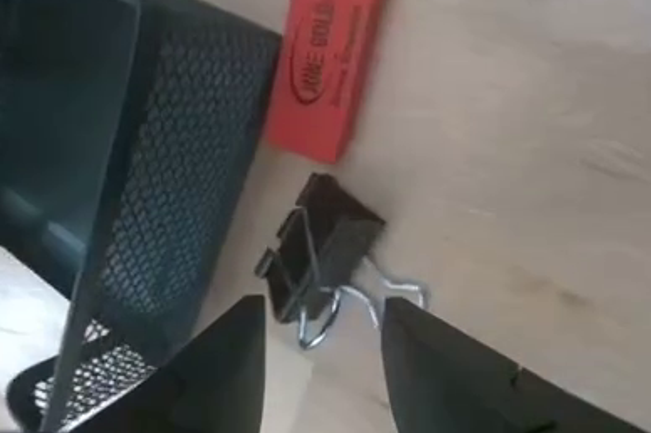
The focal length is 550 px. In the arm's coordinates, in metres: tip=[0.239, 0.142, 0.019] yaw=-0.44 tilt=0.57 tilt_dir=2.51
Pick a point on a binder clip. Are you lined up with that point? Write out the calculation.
Binder clip: pixel (333, 227)
Going straight down, the gripper lands at: (389, 273)
Error right in the picture: about -0.010 m
Error up in the picture: about 0.013 m
Picture right, in the arm's axes = (cos(yaw), sin(yaw)) = (cos(-0.44), sin(-0.44)) = (0.905, -0.426)
Picture up, in the arm's axes = (-sin(yaw), cos(yaw)) = (0.426, 0.905)
Move = error right * picture right + error up * picture up = -0.010 * (0.905, -0.426) + 0.013 * (0.426, 0.905) = (-0.004, 0.016) m
Target = tip + move = (0.239, 0.142) + (-0.004, 0.016) = (0.235, 0.158) m
Length of the move = sqrt((-0.004)^2 + 0.016^2) = 0.016 m
Lined up (within 0.02 m)? 0.016 < 0.02, so yes
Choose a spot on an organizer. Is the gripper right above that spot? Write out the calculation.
Organizer: pixel (49, 96)
Going straight down, the gripper lands at: (389, 273)
Error right in the picture: about -0.117 m
Error up in the picture: about 0.041 m
Picture right, in the arm's axes = (cos(yaw), sin(yaw)) = (cos(-0.44), sin(-0.44)) = (0.905, -0.426)
Picture up, in the arm's axes = (-sin(yaw), cos(yaw)) = (0.426, 0.905)
Move = error right * picture right + error up * picture up = -0.117 * (0.905, -0.426) + 0.041 * (0.426, 0.905) = (-0.088, 0.087) m
Target = tip + move = (0.239, 0.142) + (-0.088, 0.087) = (0.151, 0.229) m
Length of the move = sqrt((-0.088)^2 + 0.087^2) = 0.124 m
Lined up (within 0.02 m)? 0.124 >= 0.02, so no
